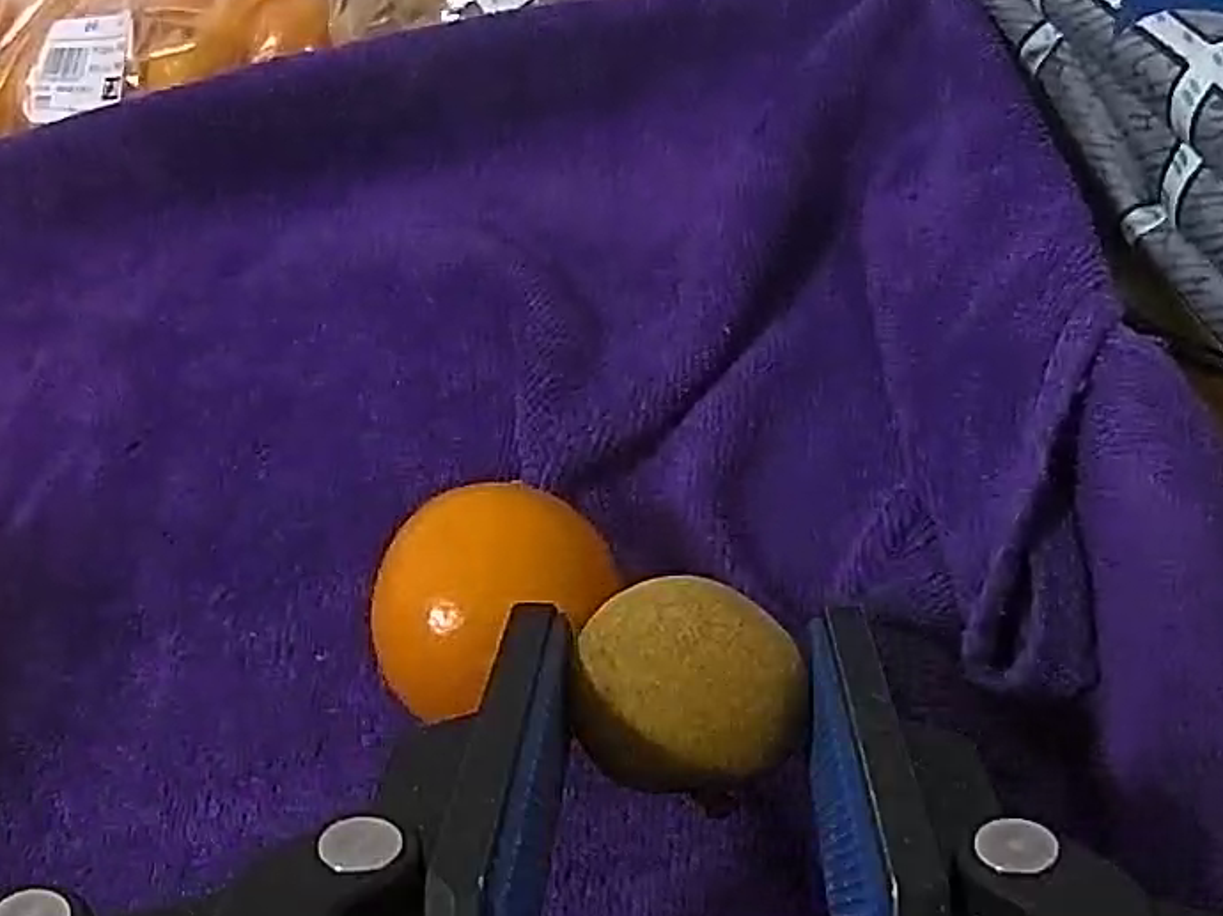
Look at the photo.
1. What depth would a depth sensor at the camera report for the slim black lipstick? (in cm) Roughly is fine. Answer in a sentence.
The camera can't see the slim black lipstick from here.
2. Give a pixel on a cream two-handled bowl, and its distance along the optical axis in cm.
I don't see the cream two-handled bowl anywhere in the frame.
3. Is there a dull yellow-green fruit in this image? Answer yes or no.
yes
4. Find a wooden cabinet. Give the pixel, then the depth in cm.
I don't see any wooden cabinet in this image.
